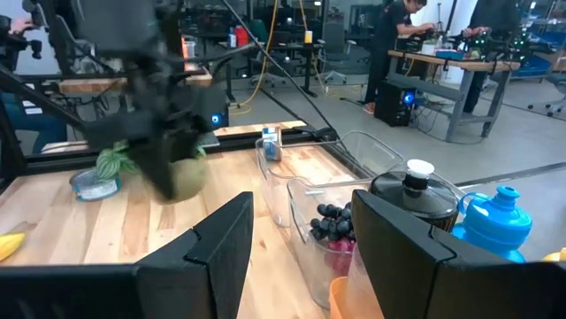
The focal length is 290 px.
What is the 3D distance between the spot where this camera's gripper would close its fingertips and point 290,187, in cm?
34.2

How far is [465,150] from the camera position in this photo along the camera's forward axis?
111.45 inches

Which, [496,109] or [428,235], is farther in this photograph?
[496,109]

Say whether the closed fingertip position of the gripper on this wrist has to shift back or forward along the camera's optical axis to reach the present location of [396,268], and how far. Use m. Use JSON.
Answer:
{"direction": "back", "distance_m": 0.034}

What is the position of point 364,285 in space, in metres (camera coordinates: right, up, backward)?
(0.075, -0.112, -0.254)

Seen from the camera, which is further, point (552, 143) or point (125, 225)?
point (552, 143)

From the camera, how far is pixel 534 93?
4.73m

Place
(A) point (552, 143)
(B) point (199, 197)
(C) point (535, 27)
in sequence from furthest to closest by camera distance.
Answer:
(C) point (535, 27) > (A) point (552, 143) > (B) point (199, 197)

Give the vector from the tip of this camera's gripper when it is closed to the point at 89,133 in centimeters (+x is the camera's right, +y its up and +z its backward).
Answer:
(-19.6, 4.4, -16.7)

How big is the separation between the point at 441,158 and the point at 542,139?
4.858 feet

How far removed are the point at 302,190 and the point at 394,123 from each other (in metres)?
3.31

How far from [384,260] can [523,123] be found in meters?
4.74

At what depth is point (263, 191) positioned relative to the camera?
0.61m

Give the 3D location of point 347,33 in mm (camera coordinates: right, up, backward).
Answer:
(1105, 2101, -4772)

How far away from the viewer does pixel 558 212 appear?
6.420ft

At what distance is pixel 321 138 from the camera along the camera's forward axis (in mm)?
873

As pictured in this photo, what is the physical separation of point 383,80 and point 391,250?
382.2 centimetres

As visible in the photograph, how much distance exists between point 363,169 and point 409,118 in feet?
10.32

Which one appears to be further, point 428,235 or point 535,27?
point 535,27

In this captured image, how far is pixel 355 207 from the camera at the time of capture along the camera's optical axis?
102 mm

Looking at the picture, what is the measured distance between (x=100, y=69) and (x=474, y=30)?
10.782 ft

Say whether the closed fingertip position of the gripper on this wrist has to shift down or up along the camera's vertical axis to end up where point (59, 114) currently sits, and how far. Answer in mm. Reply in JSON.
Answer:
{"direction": "up", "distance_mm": 116}

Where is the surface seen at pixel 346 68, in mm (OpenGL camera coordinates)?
(1183, 1638, -5190)

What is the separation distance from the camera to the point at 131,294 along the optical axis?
0.03m

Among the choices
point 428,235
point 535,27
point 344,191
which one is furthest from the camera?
point 535,27

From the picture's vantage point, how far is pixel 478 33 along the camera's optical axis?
277.1cm

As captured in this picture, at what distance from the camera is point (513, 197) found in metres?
0.24
